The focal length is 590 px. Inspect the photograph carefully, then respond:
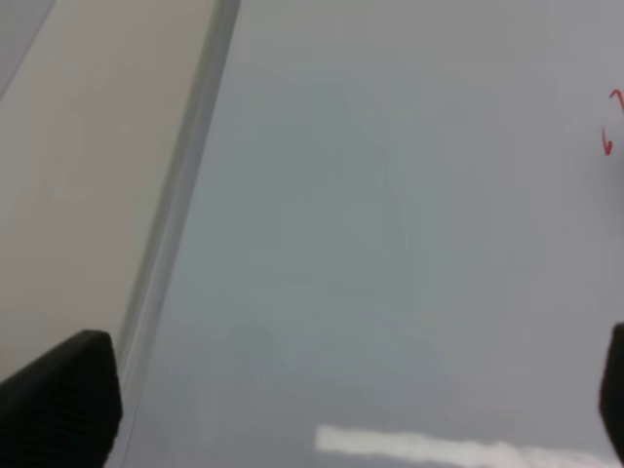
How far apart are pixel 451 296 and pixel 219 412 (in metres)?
0.170

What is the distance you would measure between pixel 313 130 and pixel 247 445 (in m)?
0.248

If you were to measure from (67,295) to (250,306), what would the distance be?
130mm

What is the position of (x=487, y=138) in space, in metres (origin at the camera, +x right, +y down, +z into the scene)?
(0.137, -0.072, 0.465)

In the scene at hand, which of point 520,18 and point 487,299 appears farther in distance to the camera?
point 520,18

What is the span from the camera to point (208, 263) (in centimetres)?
42.9

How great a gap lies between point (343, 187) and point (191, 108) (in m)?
0.156

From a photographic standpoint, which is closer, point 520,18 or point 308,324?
point 308,324

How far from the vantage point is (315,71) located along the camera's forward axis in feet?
1.677

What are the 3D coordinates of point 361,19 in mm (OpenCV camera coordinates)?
(45, -190, 537)

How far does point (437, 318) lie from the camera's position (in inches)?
15.58

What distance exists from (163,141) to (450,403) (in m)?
0.301

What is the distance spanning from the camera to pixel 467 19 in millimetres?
531

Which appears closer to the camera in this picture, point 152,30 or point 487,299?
point 487,299

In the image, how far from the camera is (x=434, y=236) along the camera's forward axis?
427mm

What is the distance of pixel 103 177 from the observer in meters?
0.478

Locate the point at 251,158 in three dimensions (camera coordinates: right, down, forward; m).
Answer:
(-0.048, -0.057, 0.471)

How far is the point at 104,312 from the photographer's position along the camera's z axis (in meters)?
0.410

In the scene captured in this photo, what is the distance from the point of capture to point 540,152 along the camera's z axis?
45.5cm

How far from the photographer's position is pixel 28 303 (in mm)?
417

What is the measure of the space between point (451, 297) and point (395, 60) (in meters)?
0.220
